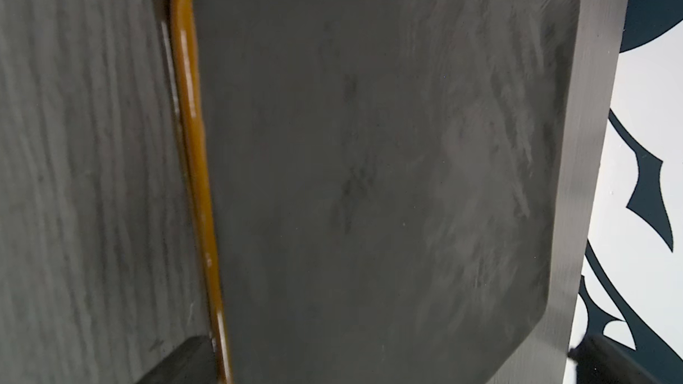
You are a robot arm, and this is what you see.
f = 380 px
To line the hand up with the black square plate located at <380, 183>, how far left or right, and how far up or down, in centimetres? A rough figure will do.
Jog 0 centimetres to the left and 2 centimetres up.
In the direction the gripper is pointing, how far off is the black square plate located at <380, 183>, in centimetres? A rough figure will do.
Roughly 5 centimetres.
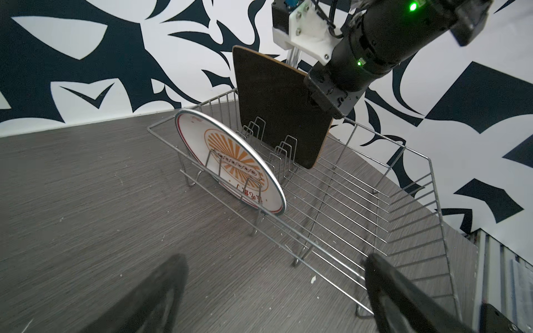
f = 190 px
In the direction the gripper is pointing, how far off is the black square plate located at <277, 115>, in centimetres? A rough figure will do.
Roughly 30 centimetres.
